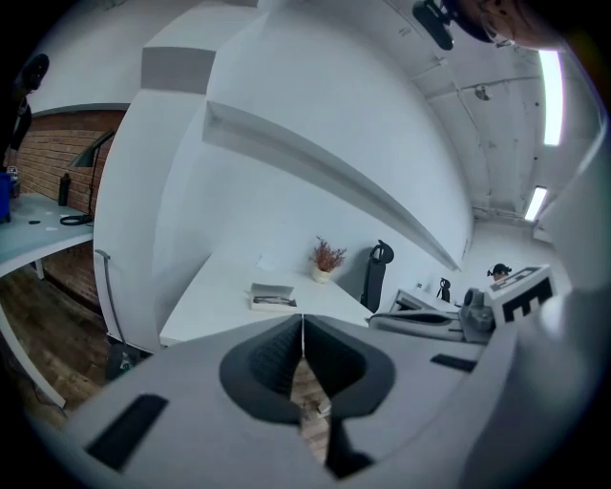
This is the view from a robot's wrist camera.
<question>What's the depth to the spot at (432, 308) in centimetres? Format: JSON</question>
<answer>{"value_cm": 112.1}</answer>
<question>Camera-wise, the spot at (180, 220) or the spot at (272, 149), which is closer? Format: JSON</question>
<answer>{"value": "spot at (180, 220)"}</answer>
<question>What's the straight distance from the spot at (180, 220) over to the spot at (272, 149) in centimetres? Format: JSON</question>
<answer>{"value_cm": 62.8}</answer>
